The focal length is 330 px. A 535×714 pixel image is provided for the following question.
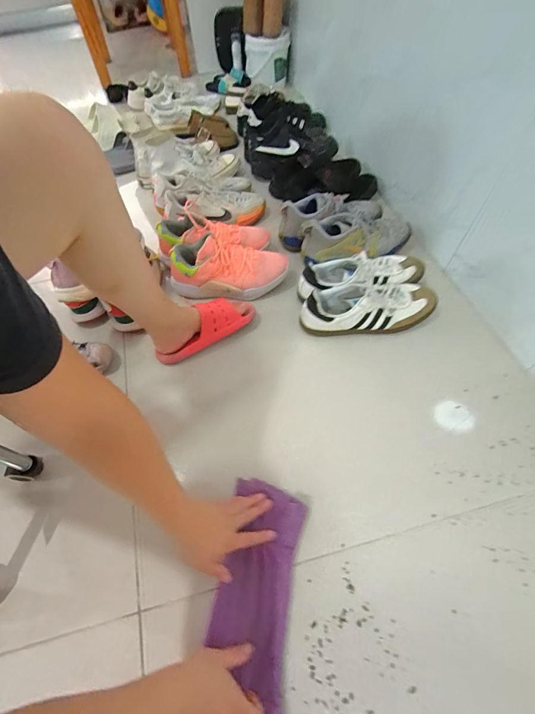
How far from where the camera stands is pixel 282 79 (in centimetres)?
162.0

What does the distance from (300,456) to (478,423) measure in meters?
0.35

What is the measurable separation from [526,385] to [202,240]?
2.562 feet

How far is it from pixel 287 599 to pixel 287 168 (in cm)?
116.5

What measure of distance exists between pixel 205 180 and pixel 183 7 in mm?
1381

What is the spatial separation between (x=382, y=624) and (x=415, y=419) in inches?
13.63

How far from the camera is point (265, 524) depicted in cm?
55.6

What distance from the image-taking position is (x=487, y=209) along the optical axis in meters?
0.76

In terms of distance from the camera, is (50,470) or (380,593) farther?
(50,470)

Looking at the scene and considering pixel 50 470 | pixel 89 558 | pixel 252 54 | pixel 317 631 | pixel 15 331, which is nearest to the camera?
pixel 15 331

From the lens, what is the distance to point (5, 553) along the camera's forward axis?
21.49 inches

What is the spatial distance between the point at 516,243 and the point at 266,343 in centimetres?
57.3

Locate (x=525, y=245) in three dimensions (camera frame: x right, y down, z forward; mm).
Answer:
(534, -231, 714)

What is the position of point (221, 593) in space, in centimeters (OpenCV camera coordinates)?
(-7.5, 37.5, 51.7)

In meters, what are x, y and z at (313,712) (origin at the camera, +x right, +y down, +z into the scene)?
(0.061, 0.480, 0.446)

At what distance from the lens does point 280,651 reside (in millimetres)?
474

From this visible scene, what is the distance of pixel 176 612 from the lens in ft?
1.66

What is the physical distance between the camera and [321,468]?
0.63 metres

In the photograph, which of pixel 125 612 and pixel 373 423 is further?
pixel 373 423

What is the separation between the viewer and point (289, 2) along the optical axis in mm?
1616

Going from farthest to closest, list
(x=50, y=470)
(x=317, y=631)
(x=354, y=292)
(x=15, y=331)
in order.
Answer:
(x=354, y=292), (x=50, y=470), (x=317, y=631), (x=15, y=331)

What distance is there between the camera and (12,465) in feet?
1.78
